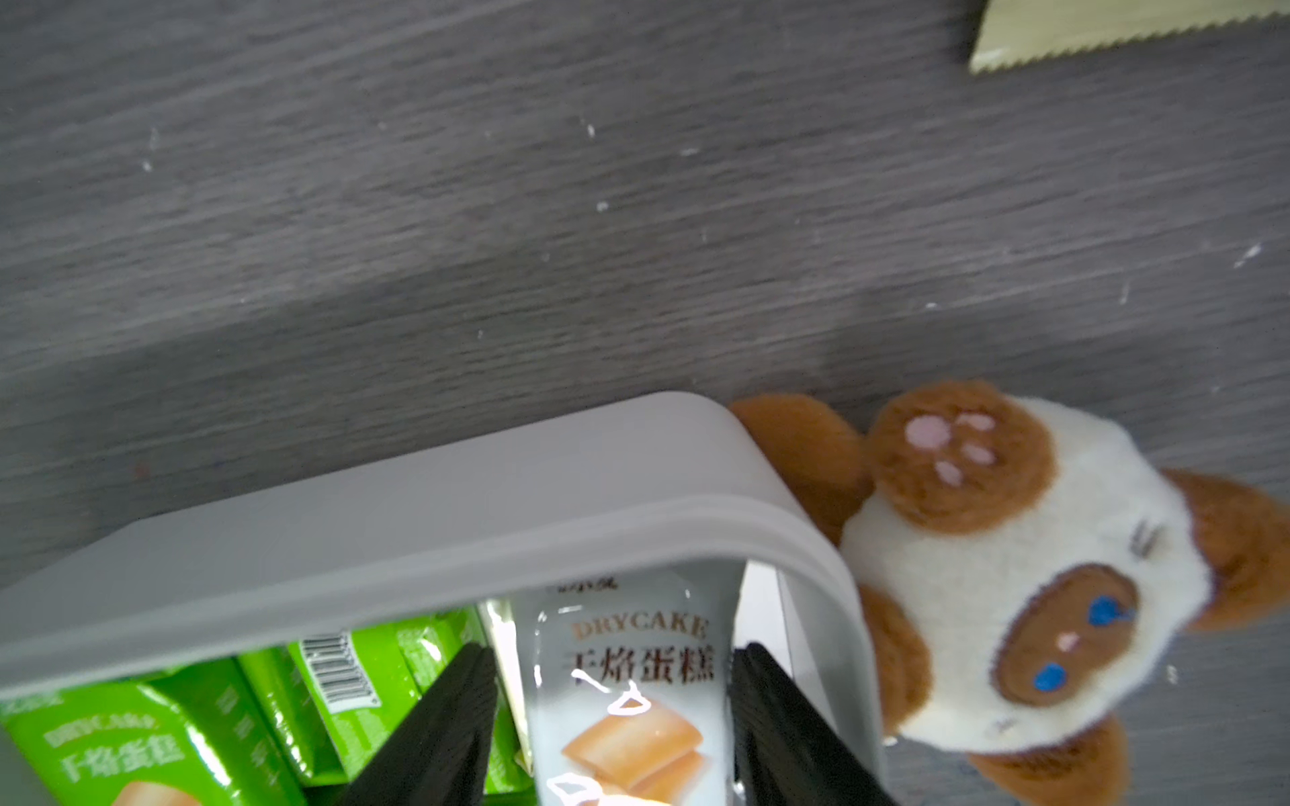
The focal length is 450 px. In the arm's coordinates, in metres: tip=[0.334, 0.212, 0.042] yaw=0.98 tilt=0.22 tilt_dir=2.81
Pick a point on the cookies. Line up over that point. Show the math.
Cookies: at (125, 753)
Going straight down, the gripper lands at: (630, 663)
Gap right in the picture ≈ -0.112 m
Gap up in the picture ≈ -0.025 m
Picture right, in the arm's axes = (cos(yaw), sin(yaw)) = (cos(0.98), sin(0.98)) = (0.557, 0.830)
Picture up, in the arm's axes = (-sin(yaw), cos(yaw)) = (-0.830, 0.557)
Move = gap right * picture right + gap up * picture up = -0.112 * (0.557, 0.830) + (-0.025) * (-0.830, 0.557) = (-0.042, -0.107) m
Goal = tip + move = (0.334, 0.212) + (-0.042, -0.107) = (0.292, 0.105) m
Length of the move = sqrt((-0.042)^2 + (-0.107)^2) = 0.115 m
Lined up before the move (within 0.02 m)? 0.115 >= 0.02, so no
